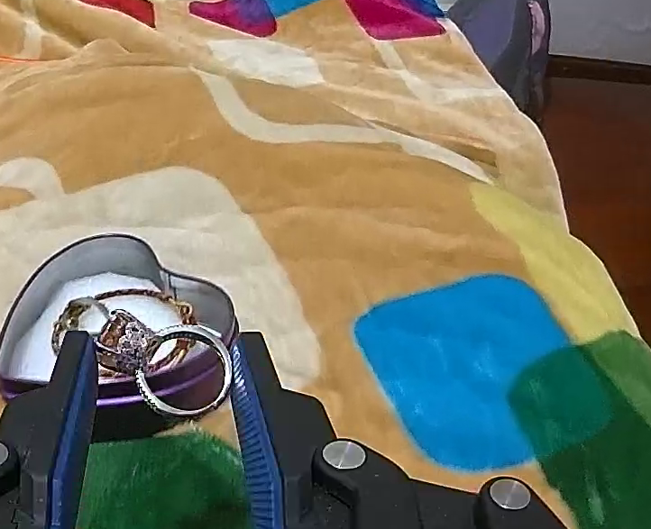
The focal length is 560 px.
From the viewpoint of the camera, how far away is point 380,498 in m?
0.075

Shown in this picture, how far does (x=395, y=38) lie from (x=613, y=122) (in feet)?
4.231

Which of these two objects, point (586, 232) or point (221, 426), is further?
point (586, 232)

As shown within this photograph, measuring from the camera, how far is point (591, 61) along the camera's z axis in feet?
5.541

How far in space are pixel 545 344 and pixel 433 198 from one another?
112 mm

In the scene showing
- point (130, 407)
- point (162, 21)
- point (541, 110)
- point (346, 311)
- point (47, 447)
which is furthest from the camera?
point (541, 110)

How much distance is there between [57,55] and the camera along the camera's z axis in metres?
0.495

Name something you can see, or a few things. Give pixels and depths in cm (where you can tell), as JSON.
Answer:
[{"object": "patchwork fleece blanket", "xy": [264, 177], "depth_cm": 32.7}, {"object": "beaded bracelet", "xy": [138, 296]}]

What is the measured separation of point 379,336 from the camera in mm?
254

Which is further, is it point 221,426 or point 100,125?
point 100,125

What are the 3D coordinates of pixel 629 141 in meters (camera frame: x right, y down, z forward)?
(0.979, -0.338, 1.524)

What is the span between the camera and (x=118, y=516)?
181 mm

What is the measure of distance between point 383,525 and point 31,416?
0.058 meters

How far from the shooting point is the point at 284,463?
82 mm

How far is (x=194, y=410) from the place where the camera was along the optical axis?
210 millimetres

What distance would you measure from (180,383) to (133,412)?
0.021 m

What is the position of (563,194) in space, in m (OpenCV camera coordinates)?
(0.612, -0.156, 1.307)

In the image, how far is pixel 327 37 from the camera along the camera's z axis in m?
0.649
